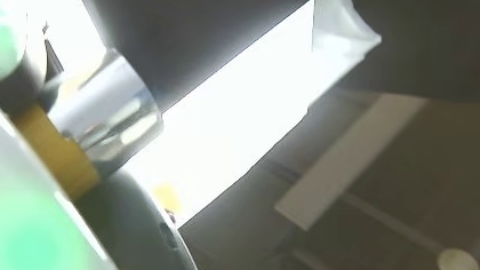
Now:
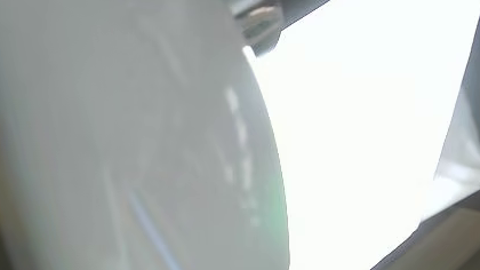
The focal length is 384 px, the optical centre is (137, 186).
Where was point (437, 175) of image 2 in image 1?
[315, 48]
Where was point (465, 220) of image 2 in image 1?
[380, 111]
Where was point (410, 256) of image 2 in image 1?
[333, 152]
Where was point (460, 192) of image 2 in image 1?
[340, 66]
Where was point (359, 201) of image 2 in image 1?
[232, 82]
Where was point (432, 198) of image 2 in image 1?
[316, 75]
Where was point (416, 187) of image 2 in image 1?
[295, 62]
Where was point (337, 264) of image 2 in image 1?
[226, 154]
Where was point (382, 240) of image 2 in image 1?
[270, 124]
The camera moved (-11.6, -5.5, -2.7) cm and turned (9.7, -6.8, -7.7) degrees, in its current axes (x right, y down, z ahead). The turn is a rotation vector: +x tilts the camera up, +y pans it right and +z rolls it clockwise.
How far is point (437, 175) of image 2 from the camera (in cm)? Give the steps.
In image 1: (315, 48)
Lens distortion: too large to triangulate
Estimated depth ~ 58.5 cm
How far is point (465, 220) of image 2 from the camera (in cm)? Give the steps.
In image 1: (380, 111)
Lens distortion: too large to triangulate
Estimated depth ~ 173.1 cm
